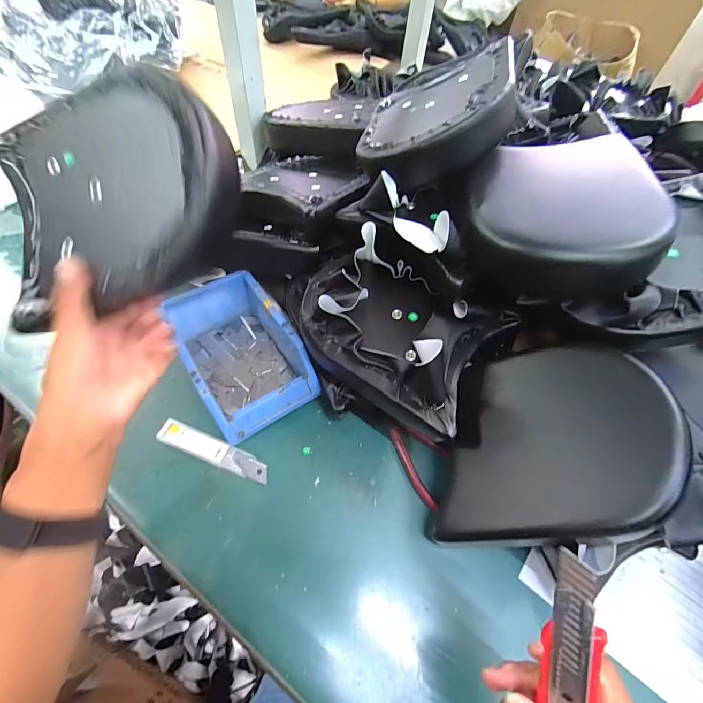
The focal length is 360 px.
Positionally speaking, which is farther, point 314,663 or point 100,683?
point 100,683

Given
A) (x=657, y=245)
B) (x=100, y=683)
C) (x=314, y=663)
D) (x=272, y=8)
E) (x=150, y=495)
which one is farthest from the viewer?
(x=272, y=8)

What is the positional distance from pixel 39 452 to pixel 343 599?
11.11 inches

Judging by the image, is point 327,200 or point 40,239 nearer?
point 40,239

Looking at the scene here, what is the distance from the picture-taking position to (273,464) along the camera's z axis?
402mm

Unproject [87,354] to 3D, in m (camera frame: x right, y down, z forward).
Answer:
(-0.196, 0.002, 0.270)

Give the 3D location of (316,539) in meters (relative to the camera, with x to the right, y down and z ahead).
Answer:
(-0.035, 0.190, 0.369)

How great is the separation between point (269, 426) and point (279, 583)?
0.510 ft

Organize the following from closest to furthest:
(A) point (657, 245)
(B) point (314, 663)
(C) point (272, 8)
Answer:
(A) point (657, 245)
(B) point (314, 663)
(C) point (272, 8)

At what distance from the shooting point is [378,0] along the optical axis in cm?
123.3

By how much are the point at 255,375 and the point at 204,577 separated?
0.214 meters

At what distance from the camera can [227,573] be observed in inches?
13.57

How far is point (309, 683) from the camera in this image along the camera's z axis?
1.012 feet

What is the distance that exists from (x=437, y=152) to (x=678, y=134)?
767mm

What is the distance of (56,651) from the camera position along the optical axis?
9.58 inches

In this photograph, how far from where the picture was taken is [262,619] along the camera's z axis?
32.8 centimetres

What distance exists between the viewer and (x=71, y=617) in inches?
9.87

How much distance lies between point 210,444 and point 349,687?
0.843 feet

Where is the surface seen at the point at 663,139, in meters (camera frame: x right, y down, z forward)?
(0.678, -0.462, 0.792)

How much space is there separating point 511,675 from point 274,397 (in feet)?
0.983

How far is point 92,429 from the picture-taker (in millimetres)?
260

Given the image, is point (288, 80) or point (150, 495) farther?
point (288, 80)

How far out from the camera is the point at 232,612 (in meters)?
0.330
